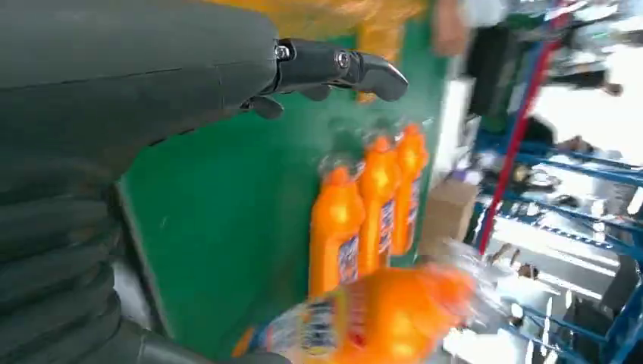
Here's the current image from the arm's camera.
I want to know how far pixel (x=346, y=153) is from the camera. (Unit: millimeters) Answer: 487 mm
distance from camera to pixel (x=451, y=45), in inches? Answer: 24.6 in
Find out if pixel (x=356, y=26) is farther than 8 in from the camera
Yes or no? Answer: yes
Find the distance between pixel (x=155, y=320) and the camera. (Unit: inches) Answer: 12.0 in
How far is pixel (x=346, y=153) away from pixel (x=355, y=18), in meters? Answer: 0.180 m
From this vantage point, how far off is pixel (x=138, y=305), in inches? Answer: 11.2 in
